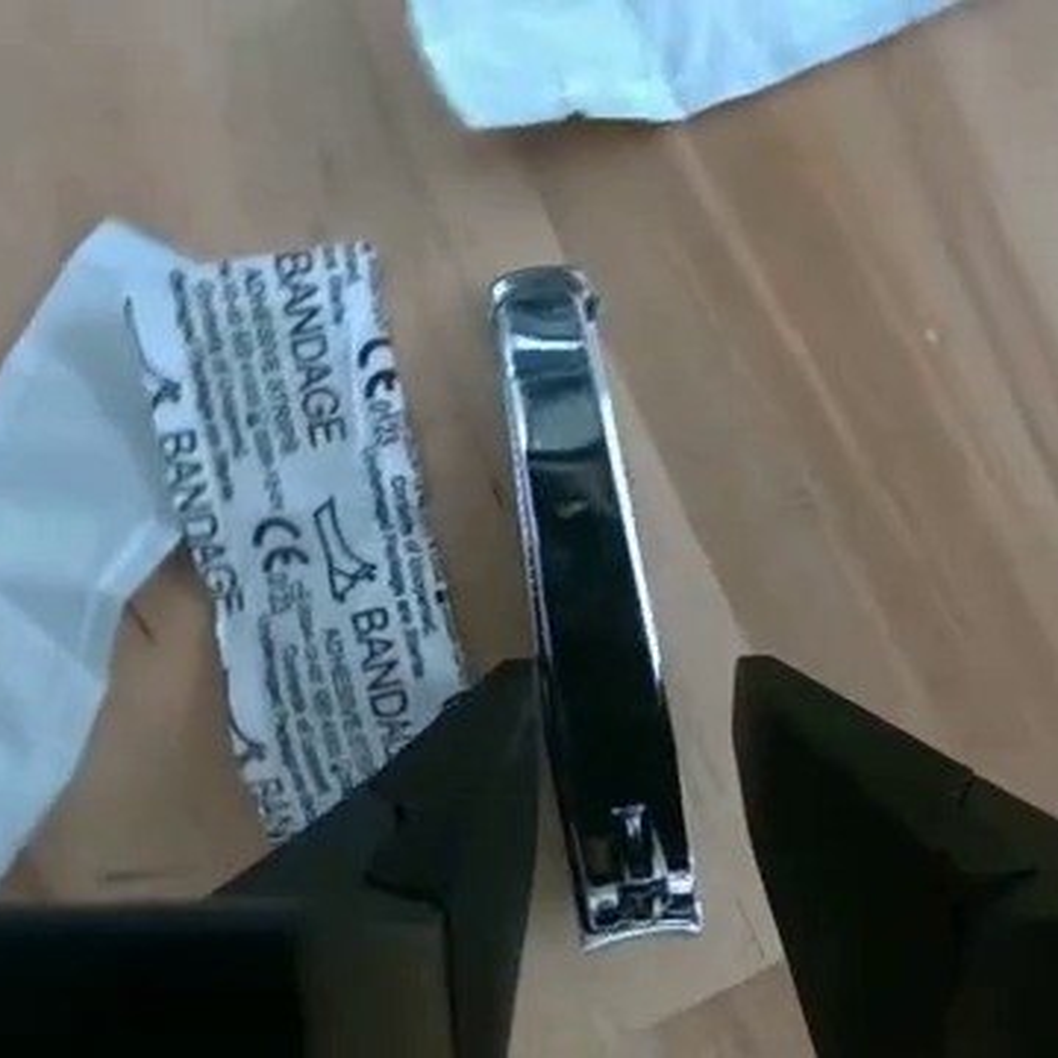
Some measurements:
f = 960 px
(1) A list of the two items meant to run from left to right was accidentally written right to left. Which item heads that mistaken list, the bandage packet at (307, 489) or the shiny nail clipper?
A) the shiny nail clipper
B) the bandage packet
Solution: A
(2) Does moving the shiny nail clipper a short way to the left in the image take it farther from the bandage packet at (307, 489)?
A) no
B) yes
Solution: A
